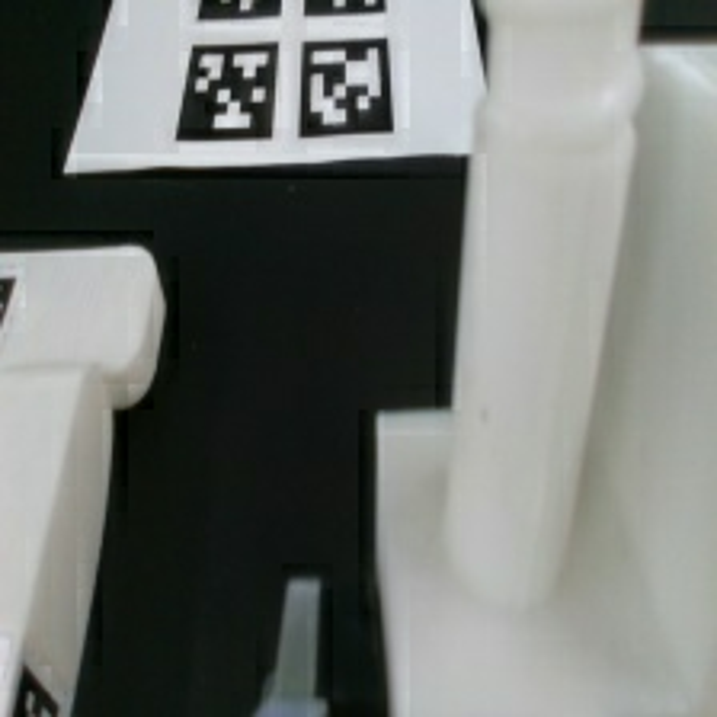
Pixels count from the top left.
Out of the spot at (x=289, y=209) and the spot at (x=184, y=507), the one further from the camera is the spot at (x=289, y=209).
distance from the spot at (x=235, y=420) to the spot at (x=152, y=148) is roughly 107 millimetres
The camera is separated from the spot at (x=235, y=420) by 191 millimetres.
Of the spot at (x=203, y=369) and the spot at (x=334, y=209), the camera is closer to the spot at (x=203, y=369).
From the lens, the spot at (x=152, y=148) is about 249 millimetres away.
The spot at (x=273, y=459) lies at roughly 185 millimetres from the camera.
distance from the spot at (x=203, y=369) to the spot at (x=334, y=209) is roughly 72 millimetres
